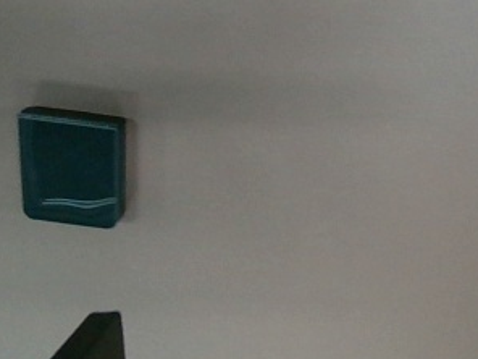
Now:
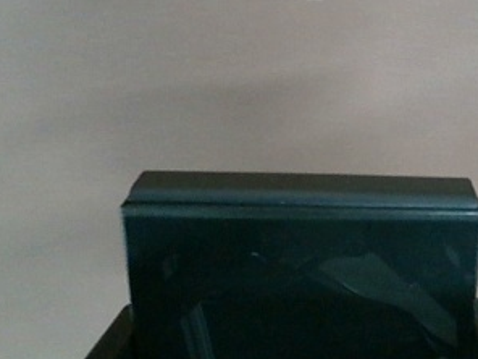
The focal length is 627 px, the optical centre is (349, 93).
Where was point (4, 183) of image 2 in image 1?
[390, 78]
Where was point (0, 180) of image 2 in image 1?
[389, 75]
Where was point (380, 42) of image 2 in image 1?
out of view
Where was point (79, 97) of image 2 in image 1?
[464, 37]
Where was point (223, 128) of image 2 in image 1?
out of view
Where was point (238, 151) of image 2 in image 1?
out of view
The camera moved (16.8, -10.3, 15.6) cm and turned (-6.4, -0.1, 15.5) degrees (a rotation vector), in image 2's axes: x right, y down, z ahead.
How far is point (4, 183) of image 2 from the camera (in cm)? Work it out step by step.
In image 1: (390, 78)
Lens distortion: small
With the camera's turn undone = (390, 78) rotated by (6.4, 0.1, -15.5) degrees = (376, -2)
Parallax in x = 376 - 4 = 372 px
Pixels from centre = 376 - 349 = 27 px
Depth = (focal length * move right - pixels from centre * move ahead) / parallax = (627 * 16.8 - 27 * 15.6) / 372 = (10533.6 - 421.2) / 372 = 10112.4 / 372 = 27.2 cm
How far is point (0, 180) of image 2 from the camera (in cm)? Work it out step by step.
In image 1: (389, 75)
Lens distortion: small
With the camera's turn undone = (389, 75) rotated by (6.4, 0.1, -15.5) degrees = (375, -5)
Parallax in x = 375 - 0 = 375 px
Pixels from centre = 375 - 349 = 26 px
Depth = (focal length * move right - pixels from centre * move ahead) / parallax = (627 * 16.8 - 26 * 15.6) / 375 = (10533.6 - 405.6) / 375 = 10128 / 375 = 27.0 cm
